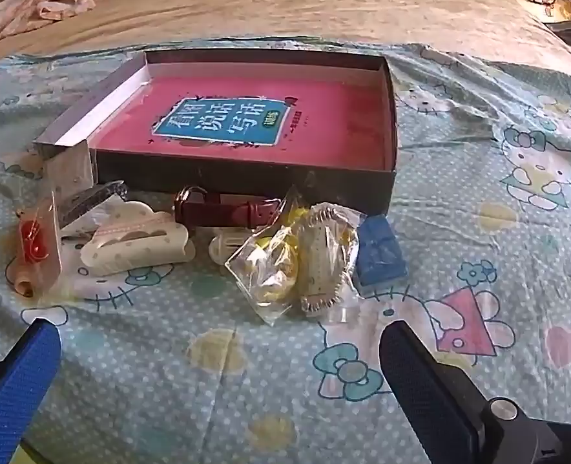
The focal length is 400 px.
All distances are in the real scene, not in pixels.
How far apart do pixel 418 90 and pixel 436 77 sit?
4.1 centimetres

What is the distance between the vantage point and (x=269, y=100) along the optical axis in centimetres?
39.6

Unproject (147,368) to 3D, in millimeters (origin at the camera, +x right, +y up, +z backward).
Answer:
(-76, -79, -207)

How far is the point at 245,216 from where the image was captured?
24.0 cm

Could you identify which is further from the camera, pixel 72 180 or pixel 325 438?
pixel 72 180

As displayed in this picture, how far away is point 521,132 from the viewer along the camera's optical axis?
33.5 cm

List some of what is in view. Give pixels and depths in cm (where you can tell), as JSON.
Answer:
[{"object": "pink book", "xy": [223, 126], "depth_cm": 35.9}, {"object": "lace-edged packet", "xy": [323, 262]}, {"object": "blue cartoon-print sheet", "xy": [514, 243], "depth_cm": 25.6}, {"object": "tray", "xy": [391, 126], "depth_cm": 30.5}, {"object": "small blue square", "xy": [378, 256], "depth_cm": 23.6}]

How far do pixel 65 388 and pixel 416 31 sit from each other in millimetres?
697

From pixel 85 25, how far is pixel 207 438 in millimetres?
900

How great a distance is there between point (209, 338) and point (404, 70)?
1.337 feet

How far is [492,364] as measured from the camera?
19.7 cm

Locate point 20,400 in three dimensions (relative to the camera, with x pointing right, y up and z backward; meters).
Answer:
(-0.063, -0.043, -0.076)

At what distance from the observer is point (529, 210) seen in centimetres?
27.5

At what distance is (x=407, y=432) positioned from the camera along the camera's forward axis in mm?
180

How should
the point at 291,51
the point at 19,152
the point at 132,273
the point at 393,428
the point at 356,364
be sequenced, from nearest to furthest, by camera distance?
the point at 393,428
the point at 356,364
the point at 132,273
the point at 19,152
the point at 291,51

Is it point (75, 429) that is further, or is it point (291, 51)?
point (291, 51)

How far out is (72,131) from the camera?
34.2cm

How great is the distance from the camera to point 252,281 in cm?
22.1
